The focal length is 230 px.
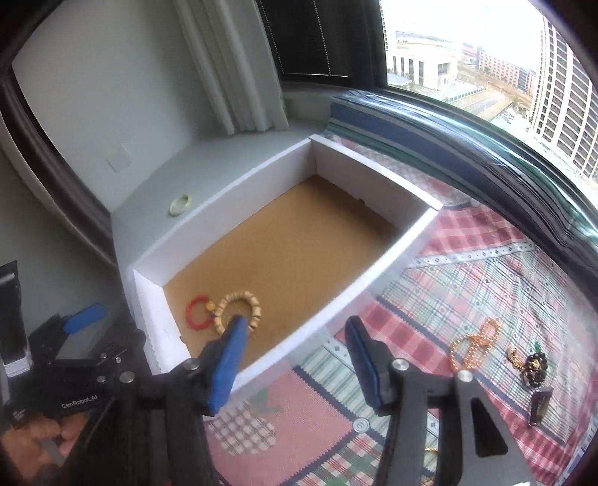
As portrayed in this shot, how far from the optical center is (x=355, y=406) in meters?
0.26

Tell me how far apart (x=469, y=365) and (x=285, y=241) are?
0.39m

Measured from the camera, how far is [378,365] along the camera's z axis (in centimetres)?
8.0

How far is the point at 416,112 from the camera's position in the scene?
40.6cm

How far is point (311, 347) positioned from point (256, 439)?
0.565 feet

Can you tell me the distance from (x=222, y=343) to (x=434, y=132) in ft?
1.79

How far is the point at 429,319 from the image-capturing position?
301 mm

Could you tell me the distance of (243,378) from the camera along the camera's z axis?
22.7 cm

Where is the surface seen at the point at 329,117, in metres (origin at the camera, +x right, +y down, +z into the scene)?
(0.106, -0.437, 0.610)

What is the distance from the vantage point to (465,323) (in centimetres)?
27.9

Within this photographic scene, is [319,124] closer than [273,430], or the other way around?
[273,430]

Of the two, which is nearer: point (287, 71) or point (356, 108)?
point (356, 108)

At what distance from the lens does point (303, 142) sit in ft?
1.43

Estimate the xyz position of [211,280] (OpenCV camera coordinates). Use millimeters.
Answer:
(-159, 41, 418)

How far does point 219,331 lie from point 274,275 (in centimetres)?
13.5

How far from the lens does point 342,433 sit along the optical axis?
245mm

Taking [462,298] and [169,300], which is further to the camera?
[169,300]
